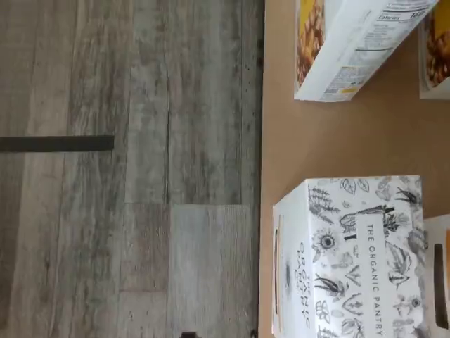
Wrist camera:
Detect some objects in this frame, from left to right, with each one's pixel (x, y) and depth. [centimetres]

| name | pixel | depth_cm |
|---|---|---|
| white food box | [340, 44] | 30.7 |
| white food box | [347, 263] | 22.6 |
| white food box | [434, 30] | 40.3 |

